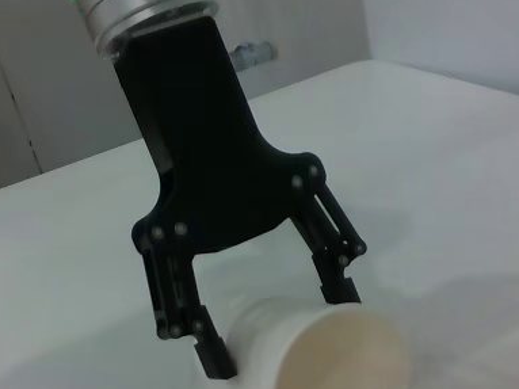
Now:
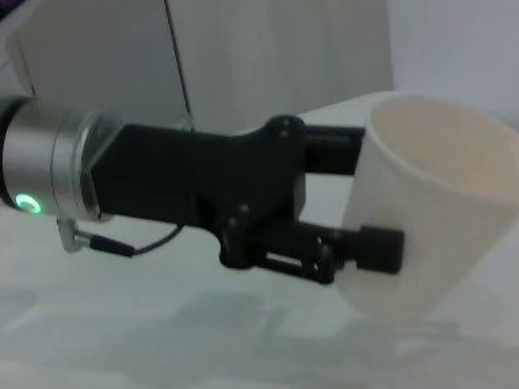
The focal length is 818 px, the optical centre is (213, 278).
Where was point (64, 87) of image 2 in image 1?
[45, 88]
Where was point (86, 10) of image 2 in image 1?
[61, 9]
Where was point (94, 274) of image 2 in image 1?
[91, 252]
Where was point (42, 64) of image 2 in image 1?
[22, 66]
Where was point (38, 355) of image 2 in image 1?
[43, 330]
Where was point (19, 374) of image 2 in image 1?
[26, 349]
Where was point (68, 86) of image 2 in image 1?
[49, 87]
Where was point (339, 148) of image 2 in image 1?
moved
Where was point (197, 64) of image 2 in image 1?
hidden
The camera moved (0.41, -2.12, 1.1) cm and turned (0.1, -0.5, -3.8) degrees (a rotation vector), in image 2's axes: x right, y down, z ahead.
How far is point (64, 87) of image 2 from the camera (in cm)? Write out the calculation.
In image 1: (45, 88)
Lens distortion: small
Without the rotation = (45, 88) rotated by (-0.1, 0.5, 3.8) degrees = (65, 79)
Shift in y = 79 - 87 = -8 px, too small to triangulate
Estimated depth ≈ 216.4 cm
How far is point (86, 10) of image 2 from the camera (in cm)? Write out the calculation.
In image 1: (61, 9)
Lens distortion: small
Without the rotation = (61, 9) rotated by (-0.1, 0.5, 3.8) degrees = (87, 2)
Shift in y = 2 - 10 = -8 px, too small to triangulate
Estimated depth ≈ 207.6 cm
